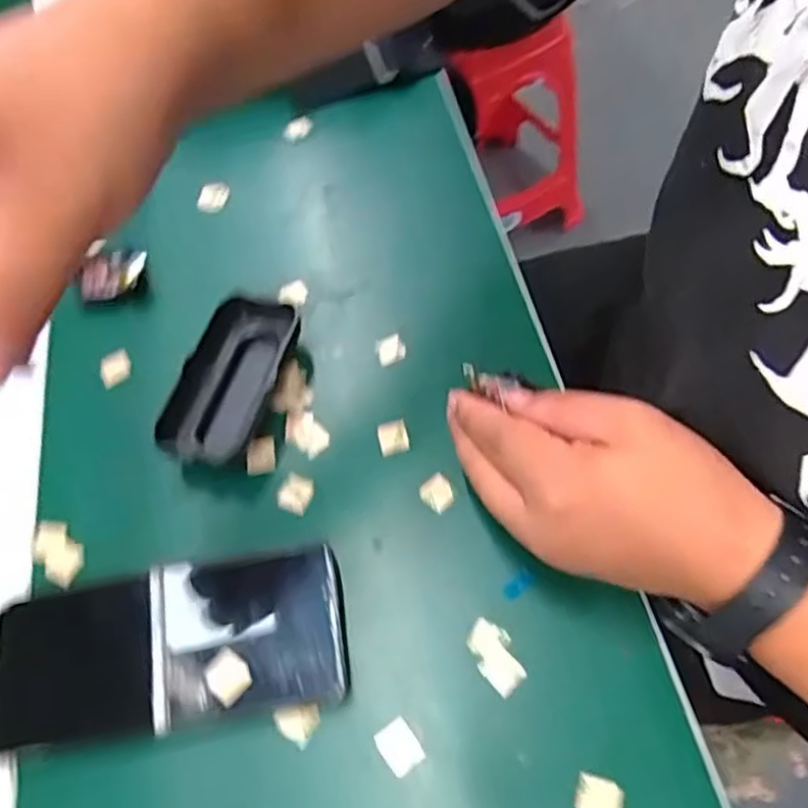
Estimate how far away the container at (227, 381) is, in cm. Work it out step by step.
Endpoints: (270, 299), (191, 463)
Real span ≈ 10.4 cm
Span in pixels = √((270 - 191)² + (463 - 299)²) = 182 px
Focal length ≈ 700 px
Distance from the camera = focal length · real span / span in pixels = 700 · 10.4 / 182 = 40.0 cm
